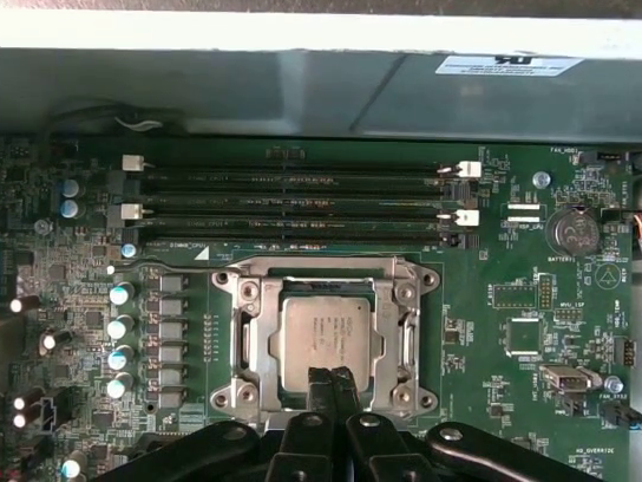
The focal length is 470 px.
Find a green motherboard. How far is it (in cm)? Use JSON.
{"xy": [517, 306], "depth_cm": 21.5}
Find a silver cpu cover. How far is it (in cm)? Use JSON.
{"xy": [247, 318], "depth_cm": 20.8}
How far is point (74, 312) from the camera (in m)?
0.211
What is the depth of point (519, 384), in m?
0.214
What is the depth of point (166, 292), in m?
0.209
